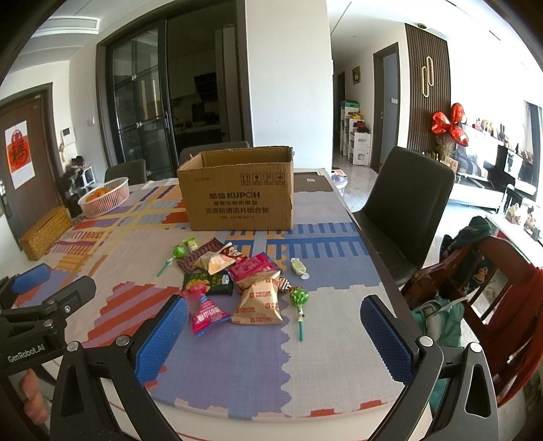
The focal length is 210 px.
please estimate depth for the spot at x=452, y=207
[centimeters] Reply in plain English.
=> Along the camera's viewing axis, the spot at x=452, y=207 is 205.8 centimeters out.
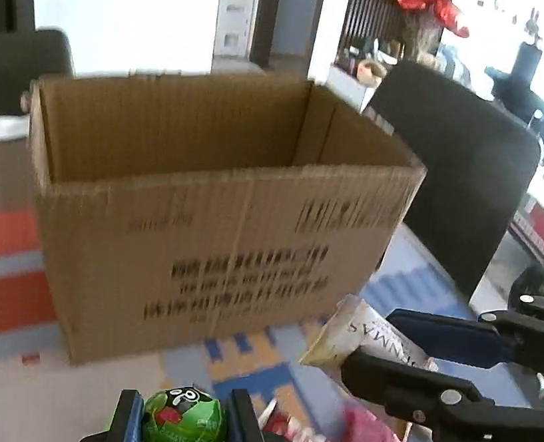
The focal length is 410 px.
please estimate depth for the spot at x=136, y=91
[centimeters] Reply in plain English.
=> Along the camera's viewing axis, the spot at x=136, y=91 is 28.5 centimeters out.
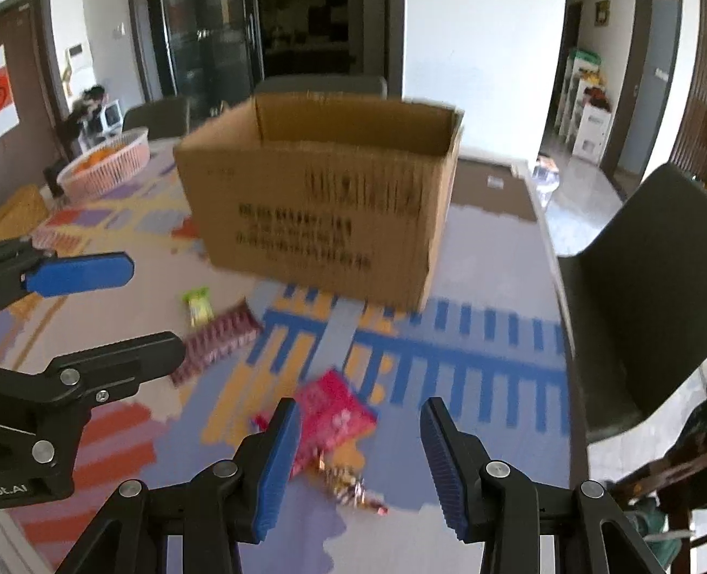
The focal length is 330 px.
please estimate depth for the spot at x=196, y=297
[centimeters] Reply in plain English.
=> Along the camera's viewing axis, the spot at x=196, y=297 is 29.3 centimeters out.
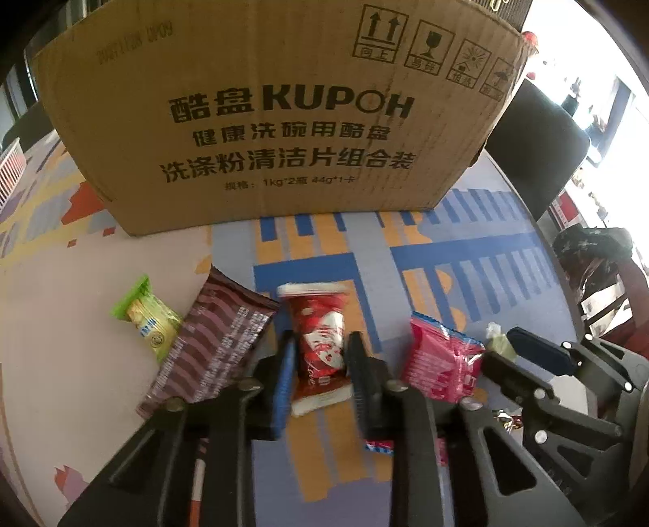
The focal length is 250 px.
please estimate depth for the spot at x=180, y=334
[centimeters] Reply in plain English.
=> Along the camera's viewing axis, the spot at x=180, y=334 is 11.4 centimeters out.
